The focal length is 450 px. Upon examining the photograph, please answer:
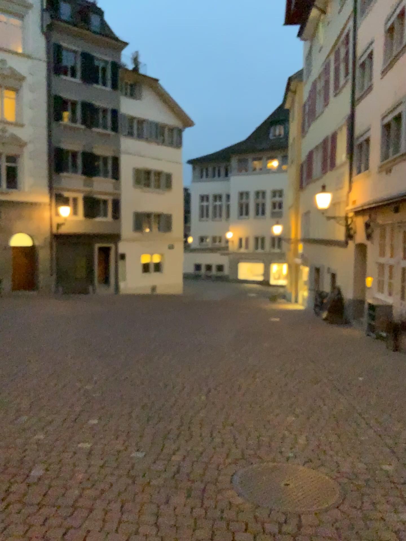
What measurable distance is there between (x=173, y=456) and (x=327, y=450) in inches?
49.9

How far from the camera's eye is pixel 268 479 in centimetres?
309

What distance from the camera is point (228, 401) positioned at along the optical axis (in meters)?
4.91

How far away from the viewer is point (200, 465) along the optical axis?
3264 mm

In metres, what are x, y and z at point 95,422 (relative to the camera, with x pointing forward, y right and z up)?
(4.04, -0.95, -1.41)

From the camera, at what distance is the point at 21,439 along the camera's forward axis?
3.55 metres

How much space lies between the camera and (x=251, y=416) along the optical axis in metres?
4.46

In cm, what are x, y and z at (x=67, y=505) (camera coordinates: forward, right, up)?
(262, -78, -139)

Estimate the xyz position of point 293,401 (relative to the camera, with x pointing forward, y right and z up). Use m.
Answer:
(4.97, 1.01, -1.50)

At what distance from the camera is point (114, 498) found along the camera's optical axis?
8.92 ft

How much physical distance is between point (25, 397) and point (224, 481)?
255cm

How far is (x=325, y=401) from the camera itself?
197 inches

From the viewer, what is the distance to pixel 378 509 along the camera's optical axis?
9.07ft

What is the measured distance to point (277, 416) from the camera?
14.7 feet
